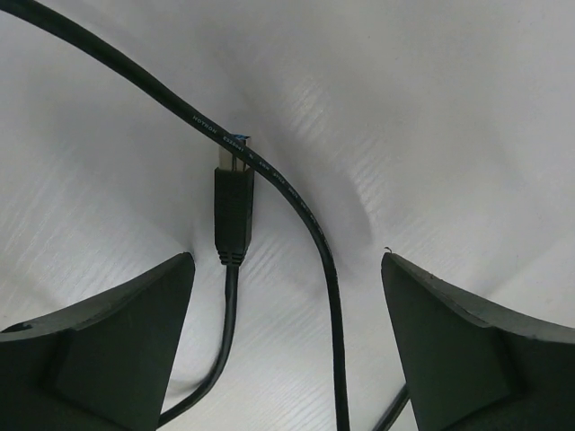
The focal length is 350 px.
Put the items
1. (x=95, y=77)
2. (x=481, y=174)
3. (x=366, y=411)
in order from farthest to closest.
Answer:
(x=366, y=411) → (x=481, y=174) → (x=95, y=77)

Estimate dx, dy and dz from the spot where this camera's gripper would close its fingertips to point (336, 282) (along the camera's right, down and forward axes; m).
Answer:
(0.029, 0.010, 0.011)

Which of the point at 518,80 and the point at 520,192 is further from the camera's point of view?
the point at 520,192

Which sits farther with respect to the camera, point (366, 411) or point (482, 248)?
point (366, 411)

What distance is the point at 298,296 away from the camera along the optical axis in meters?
0.167

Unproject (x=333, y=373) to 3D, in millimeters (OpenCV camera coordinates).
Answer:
(31, 80, 186)

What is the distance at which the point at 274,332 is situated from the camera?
0.571ft

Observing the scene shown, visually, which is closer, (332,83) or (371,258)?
(332,83)

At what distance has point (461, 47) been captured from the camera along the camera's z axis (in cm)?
12.9

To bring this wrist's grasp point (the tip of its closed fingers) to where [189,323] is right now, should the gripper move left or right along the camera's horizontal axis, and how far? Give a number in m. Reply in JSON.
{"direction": "left", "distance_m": 0.039}

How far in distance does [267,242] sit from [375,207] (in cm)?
5.0

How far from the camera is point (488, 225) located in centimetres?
16.1

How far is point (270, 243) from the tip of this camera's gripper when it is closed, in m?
0.009

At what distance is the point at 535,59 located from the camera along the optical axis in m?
0.133

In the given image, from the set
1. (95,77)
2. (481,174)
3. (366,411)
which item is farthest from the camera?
(366,411)

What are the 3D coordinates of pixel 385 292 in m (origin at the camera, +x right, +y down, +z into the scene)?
(0.045, 0.029, 0.143)

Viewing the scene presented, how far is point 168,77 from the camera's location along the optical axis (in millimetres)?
124

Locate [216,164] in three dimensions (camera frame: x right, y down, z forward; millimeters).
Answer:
(-23, -23, 139)

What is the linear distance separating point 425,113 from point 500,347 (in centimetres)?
10.1

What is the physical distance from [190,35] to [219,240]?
7.5 cm

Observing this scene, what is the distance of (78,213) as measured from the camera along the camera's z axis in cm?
14.2

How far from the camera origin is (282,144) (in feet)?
0.452

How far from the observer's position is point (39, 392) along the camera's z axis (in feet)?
0.206

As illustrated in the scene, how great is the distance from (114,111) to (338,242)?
10.3 cm

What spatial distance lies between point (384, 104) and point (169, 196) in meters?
0.092

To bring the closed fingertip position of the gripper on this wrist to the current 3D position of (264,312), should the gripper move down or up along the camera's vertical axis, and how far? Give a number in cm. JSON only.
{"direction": "down", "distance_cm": 2.6}

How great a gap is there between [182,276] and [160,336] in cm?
2.8
